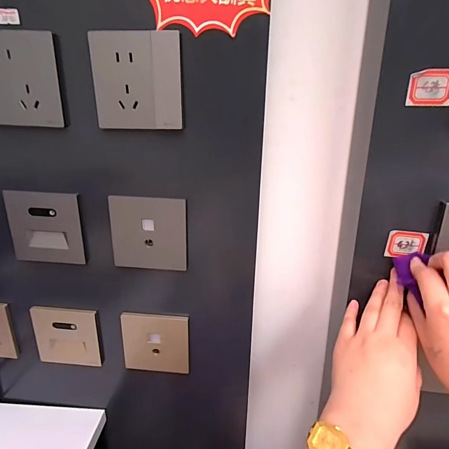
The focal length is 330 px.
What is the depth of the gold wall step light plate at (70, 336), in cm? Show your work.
Endpoints: (34, 336), (98, 336)
Actual size: about 8.4 cm
Apparent size = 98 - 34 = 64 px
Depth = focal length * actual size / apparent size = 330 * 8.4 / 64 = 43.3 cm
